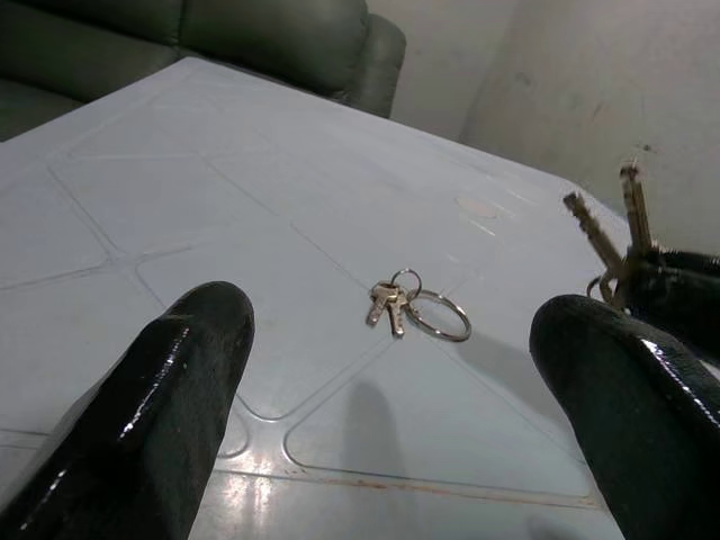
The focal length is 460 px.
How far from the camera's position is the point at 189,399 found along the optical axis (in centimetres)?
6.9

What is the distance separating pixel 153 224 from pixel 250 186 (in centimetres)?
10.4

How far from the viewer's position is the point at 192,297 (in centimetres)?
8.6

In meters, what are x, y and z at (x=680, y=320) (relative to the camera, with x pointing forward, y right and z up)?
(0.151, 0.104, -0.017)

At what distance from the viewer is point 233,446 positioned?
149 mm

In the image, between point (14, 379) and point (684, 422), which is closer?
point (684, 422)

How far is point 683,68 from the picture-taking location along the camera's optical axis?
896 mm

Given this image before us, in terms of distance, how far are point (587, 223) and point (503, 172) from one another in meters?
0.637

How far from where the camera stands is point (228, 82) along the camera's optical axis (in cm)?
65.3

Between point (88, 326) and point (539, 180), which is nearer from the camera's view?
point (88, 326)

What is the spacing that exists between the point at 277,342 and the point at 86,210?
132 mm

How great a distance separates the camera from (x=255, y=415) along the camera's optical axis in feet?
0.535

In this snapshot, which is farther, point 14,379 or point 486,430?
point 486,430

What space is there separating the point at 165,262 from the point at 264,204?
0.111 metres

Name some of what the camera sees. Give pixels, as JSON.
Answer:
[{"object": "ring", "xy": [416, 312]}]

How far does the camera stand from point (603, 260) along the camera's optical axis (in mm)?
168

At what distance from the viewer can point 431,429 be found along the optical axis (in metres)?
0.187

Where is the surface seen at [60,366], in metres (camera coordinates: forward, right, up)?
(0.153, -0.104, -0.033)
